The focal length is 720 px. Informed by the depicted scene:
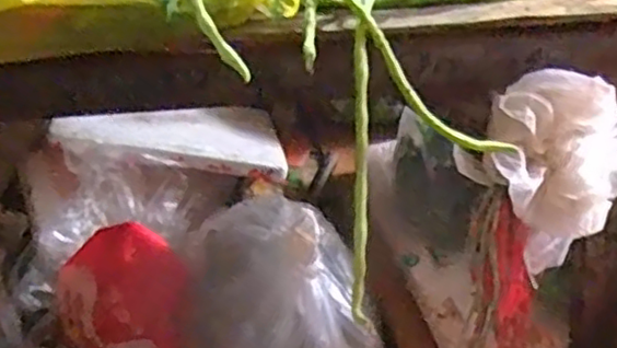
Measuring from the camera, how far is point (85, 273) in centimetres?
107.8

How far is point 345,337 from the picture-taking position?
0.815m

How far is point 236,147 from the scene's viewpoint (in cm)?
125.5

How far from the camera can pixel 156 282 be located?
1030mm

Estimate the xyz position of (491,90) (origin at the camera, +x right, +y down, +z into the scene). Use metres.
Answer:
(0.156, -0.071, 0.618)

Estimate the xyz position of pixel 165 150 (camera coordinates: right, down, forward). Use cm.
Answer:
(-23.8, -3.9, 119.9)

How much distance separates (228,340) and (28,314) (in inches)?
17.01

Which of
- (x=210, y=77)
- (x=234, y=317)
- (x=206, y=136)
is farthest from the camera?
(x=206, y=136)

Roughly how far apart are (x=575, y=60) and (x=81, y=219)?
0.808 m

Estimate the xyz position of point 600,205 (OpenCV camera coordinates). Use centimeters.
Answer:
(24.6, 2.6, 61.4)

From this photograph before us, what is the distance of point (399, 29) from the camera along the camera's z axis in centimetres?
57.1

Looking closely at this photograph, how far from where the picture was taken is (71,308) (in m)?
1.077

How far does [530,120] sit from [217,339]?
493 millimetres

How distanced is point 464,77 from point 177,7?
0.260m

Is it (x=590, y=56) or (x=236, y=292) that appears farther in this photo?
(x=236, y=292)

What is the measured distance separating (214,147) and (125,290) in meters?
0.306

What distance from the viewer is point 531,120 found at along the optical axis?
0.576 metres

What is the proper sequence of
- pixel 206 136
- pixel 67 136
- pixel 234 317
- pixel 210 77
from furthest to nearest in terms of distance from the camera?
pixel 206 136
pixel 67 136
pixel 234 317
pixel 210 77

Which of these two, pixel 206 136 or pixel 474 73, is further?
pixel 206 136

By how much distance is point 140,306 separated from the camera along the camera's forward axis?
1.028 meters

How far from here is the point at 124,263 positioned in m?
1.042

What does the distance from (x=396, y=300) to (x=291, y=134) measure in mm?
427

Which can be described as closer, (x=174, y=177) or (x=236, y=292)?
(x=236, y=292)
